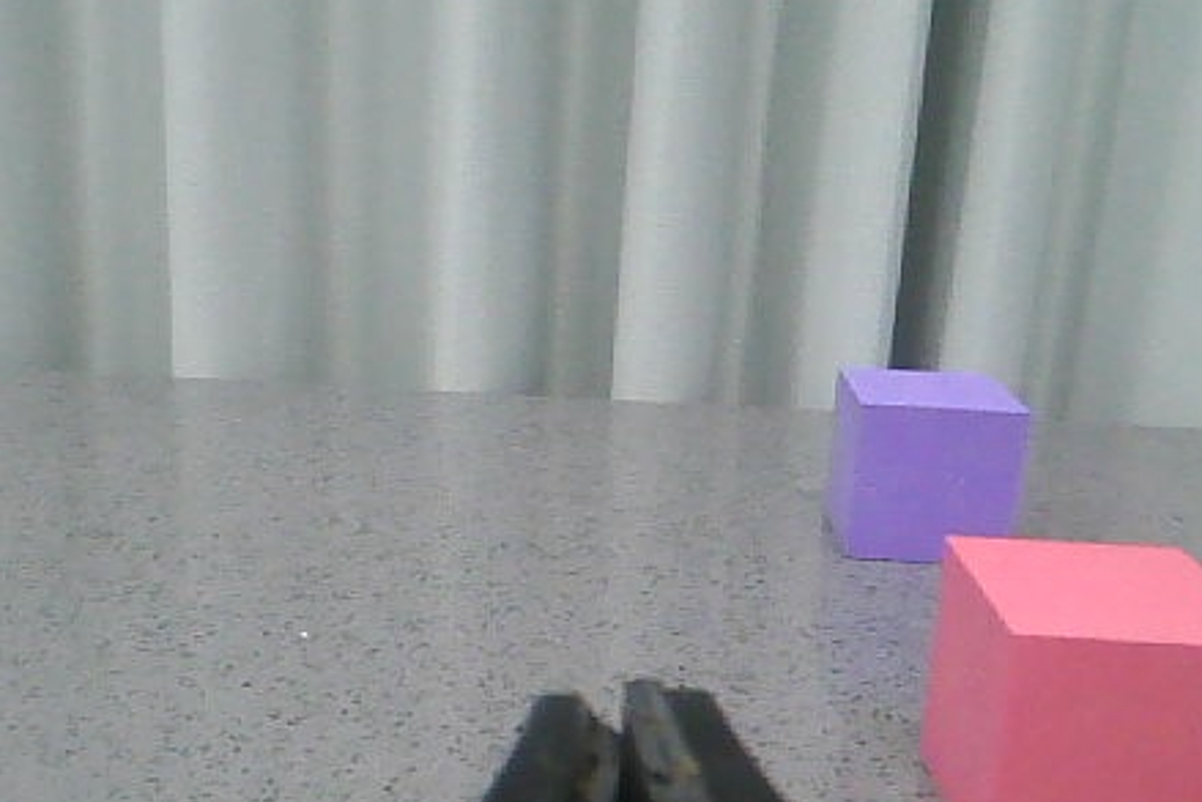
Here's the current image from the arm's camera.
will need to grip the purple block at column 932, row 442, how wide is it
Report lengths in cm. 6.8 centimeters
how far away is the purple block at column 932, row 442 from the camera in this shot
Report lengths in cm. 48.5 centimeters
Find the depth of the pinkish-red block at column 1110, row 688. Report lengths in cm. 28.8 centimeters
